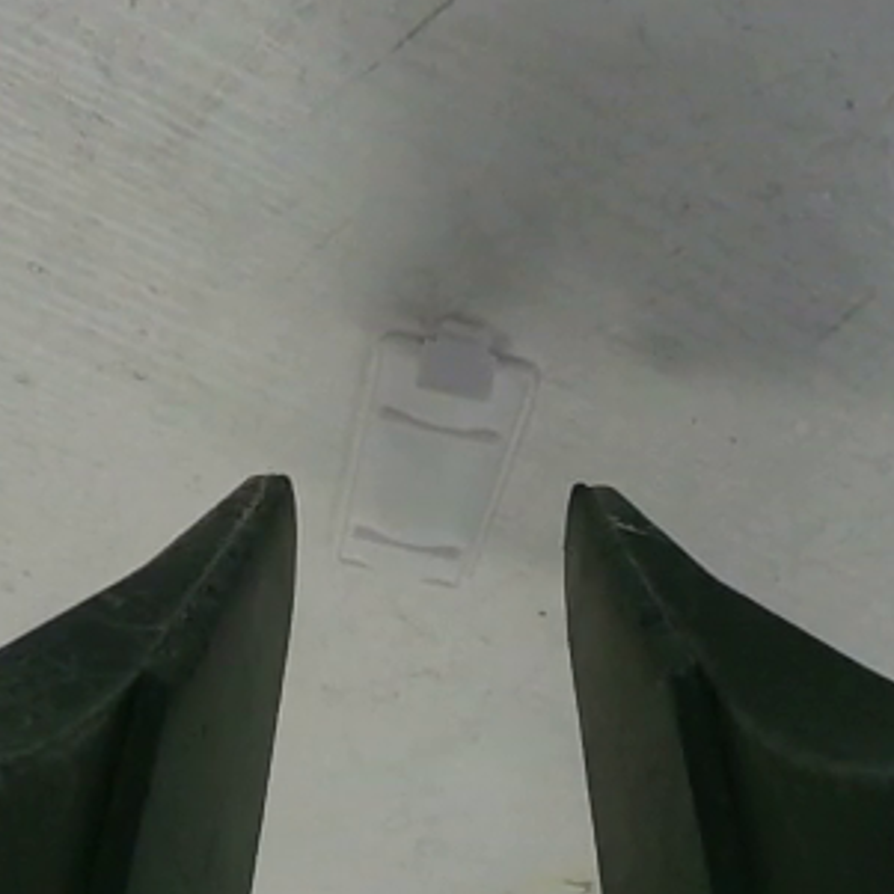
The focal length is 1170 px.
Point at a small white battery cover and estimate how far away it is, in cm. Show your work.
Pixel: (444, 408)
Edges: (359, 430), (508, 468)
Size in the image = sqrt((508 - 359)^2 + (468 - 430)^2) = 154 px
Physical size: about 2.4 cm
Depth = focal length * physical size / size in the image = 1170 * 2.4 / 154 = 18.2 cm
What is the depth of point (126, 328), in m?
0.175
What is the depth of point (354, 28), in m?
0.137
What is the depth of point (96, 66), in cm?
14.5
